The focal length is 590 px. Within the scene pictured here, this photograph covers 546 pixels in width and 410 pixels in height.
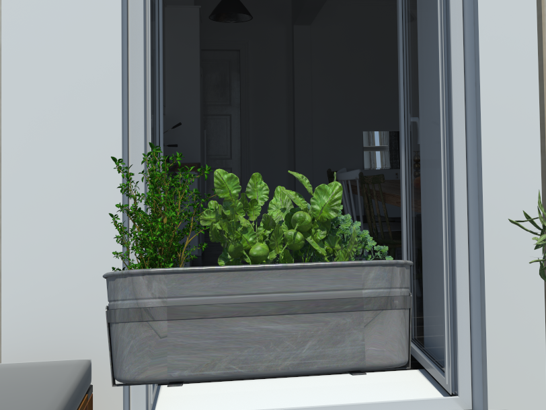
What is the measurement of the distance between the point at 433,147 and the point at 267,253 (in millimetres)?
12095

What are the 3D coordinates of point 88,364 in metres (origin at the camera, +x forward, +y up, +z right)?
(1.74, -0.44, -0.51)

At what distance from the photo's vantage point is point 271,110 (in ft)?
25.9

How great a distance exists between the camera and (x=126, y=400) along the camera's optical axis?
6.68 feet

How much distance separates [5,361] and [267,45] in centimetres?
649

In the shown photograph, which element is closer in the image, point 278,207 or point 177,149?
point 278,207

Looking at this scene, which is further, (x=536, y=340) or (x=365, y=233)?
(x=536, y=340)

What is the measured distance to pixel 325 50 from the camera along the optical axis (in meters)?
7.90

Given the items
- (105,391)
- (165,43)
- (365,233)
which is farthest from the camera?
(165,43)

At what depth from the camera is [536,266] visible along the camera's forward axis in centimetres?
207

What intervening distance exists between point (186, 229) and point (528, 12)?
162 cm

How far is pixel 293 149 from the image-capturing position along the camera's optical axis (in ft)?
26.1

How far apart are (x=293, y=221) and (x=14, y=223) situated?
4.14 ft

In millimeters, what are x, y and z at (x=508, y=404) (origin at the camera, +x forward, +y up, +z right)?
(2097, -676, 805)

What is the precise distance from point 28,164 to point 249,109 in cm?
608

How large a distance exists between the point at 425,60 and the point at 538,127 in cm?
1081

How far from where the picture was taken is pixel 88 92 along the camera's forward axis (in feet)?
6.16

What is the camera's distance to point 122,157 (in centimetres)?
192

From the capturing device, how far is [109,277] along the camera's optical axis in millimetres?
912

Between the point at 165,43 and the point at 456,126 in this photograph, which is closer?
the point at 456,126

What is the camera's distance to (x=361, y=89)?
7988mm

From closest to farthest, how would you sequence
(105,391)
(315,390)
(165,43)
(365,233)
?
(365,233)
(105,391)
(315,390)
(165,43)

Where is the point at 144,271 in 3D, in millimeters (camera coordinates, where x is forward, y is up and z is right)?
(872, -94, -184)
